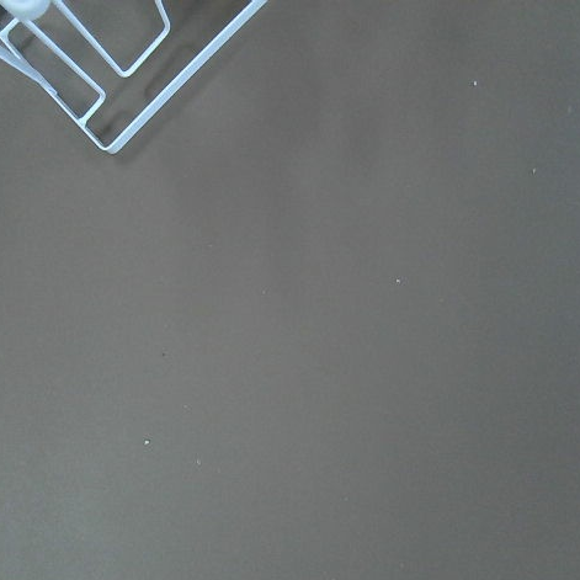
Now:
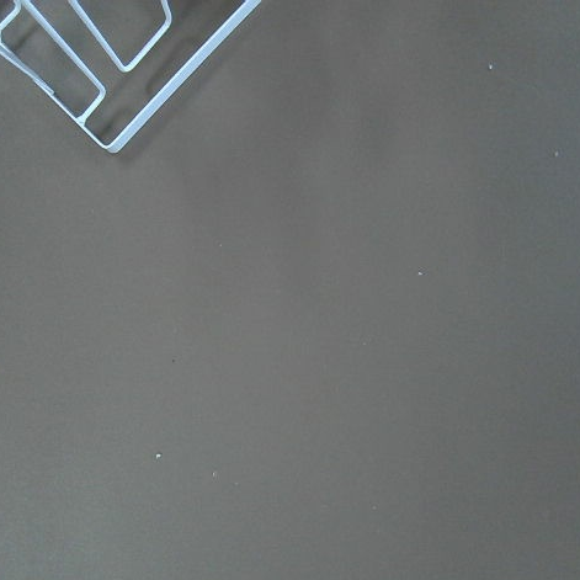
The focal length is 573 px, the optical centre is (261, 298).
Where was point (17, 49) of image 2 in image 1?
[25, 49]
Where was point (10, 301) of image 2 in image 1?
[11, 292]
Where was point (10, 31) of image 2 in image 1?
[16, 32]
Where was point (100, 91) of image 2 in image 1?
[100, 95]
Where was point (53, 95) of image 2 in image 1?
[56, 96]
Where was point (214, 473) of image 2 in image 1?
[200, 460]
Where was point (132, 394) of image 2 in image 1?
[124, 384]
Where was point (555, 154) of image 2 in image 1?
[534, 169]
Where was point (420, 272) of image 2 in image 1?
[400, 278]
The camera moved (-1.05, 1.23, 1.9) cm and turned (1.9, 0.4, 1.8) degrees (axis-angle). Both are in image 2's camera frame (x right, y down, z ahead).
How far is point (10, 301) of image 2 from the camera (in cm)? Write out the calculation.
Same point in image 1: (11, 292)
Lens distortion: small
Without the rotation = (11, 292) rotated by (-1.9, -0.4, -1.8) degrees = (6, 319)
Disparity in y = 319 - 301 = 18 px
Pixels from centre = 319 - 298 = 21 px
Depth = (focal length · move down - pixels from centre · move ahead) / disparity = (573 · 1.23 - 21 · 1.9) / 18 = (704.79 - 39.9) / 18 = 664.89 / 18 = 36.9 cm
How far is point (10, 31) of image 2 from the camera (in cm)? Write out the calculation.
Same point in image 1: (16, 32)
Lens distortion: small
Without the rotation = (16, 32) rotated by (-1.9, -0.4, -1.8) degrees = (7, 62)
Disparity in y = 62 - 31 = 31 px
Pixels from centre = 62 - 298 = -236 px
Depth = (focal length · move down - pixels from centre · move ahead) / disparity = (573 · 1.23 - (-236) · 1.9) / 31 = (704.79 - (-448.4)) / 31 = 1153.19 / 31 = 37.2 cm
